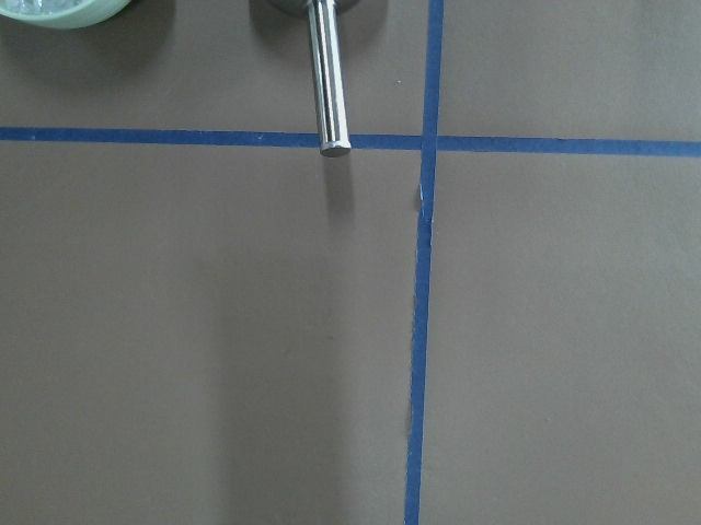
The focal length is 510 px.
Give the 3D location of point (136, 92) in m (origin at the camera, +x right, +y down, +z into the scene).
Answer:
(-0.155, -0.121, 0.364)

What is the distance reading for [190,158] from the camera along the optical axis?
1.186 feet

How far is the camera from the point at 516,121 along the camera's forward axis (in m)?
0.344

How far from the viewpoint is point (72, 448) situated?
0.372 meters

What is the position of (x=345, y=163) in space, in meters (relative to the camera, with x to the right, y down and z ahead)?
(-0.004, -0.068, 0.353)

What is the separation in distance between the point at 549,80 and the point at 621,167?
0.250 ft

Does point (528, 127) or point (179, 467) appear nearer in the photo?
point (528, 127)

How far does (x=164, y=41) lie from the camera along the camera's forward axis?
36.1cm

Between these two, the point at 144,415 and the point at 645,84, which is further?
the point at 144,415

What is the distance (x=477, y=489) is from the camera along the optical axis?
35.0cm

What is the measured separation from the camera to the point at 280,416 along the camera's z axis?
36.0 centimetres

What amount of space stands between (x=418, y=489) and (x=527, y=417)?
0.090 m

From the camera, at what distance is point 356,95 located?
0.352 m

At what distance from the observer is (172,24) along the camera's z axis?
14.20 inches

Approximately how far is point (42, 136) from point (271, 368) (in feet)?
0.783

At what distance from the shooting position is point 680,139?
336mm

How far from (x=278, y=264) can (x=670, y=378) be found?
277 mm

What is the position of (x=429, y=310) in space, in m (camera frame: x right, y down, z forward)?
(0.054, 0.034, 0.350)

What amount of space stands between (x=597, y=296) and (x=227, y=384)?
0.864ft

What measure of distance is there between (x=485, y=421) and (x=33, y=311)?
13.23 inches
